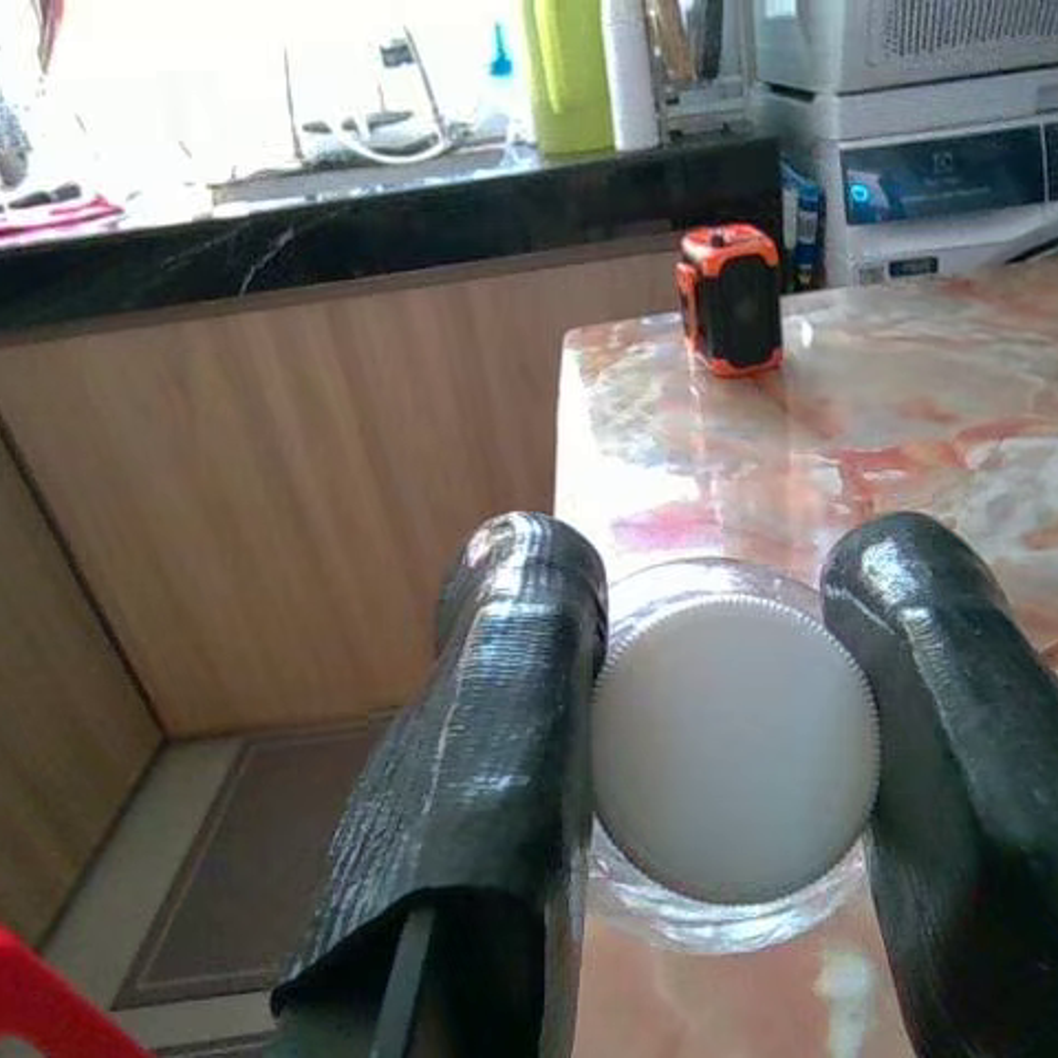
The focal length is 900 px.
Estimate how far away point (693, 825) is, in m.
0.08
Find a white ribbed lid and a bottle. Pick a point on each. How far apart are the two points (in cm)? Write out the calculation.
White ribbed lid: pixel (735, 739), depth: about 8.0 cm
Bottle: pixel (565, 133), depth: about 110.4 cm
Offset across the image: about 52.0 cm
Depth offset = 110.4 - 8.0 = 102.4 cm
Straight-line distance = sqrt(offset across the image^2 + depth offset^2) = sqrt(52.0^2 + 102.4^2) = 114.8 cm
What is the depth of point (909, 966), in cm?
7.5
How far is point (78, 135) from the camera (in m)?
1.37
